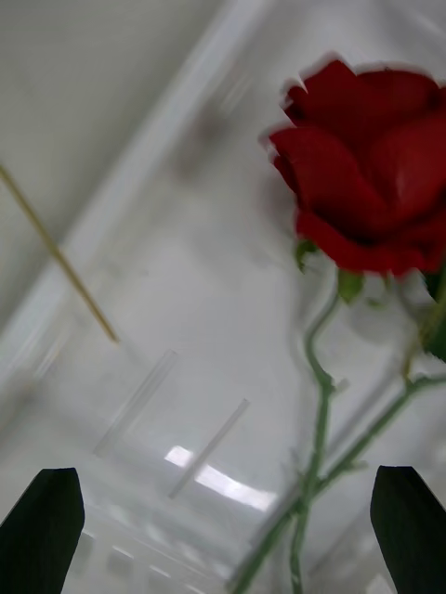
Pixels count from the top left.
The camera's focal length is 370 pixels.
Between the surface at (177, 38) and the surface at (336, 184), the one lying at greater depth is the surface at (177, 38).
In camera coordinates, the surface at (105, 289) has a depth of 7.4 inches.
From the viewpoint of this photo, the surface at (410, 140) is 4.6 inches away.
